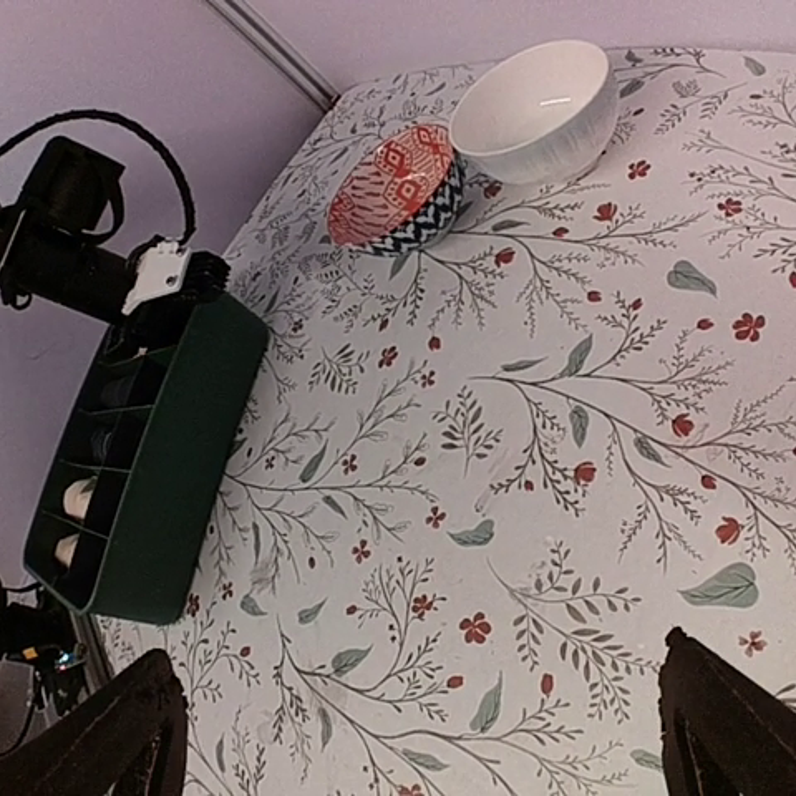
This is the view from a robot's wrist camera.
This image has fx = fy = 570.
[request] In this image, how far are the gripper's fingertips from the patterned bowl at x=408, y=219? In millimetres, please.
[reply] My estimate: 310 mm.
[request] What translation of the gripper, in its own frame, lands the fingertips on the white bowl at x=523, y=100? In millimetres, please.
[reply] Looks like 80 mm to the right, 124 mm up and 364 mm forward.
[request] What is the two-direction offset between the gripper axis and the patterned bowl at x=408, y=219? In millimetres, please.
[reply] The in-plane displacement from the gripper axis to the patterned bowl at x=408, y=219 amounts to 3 mm to the left and 38 mm up.
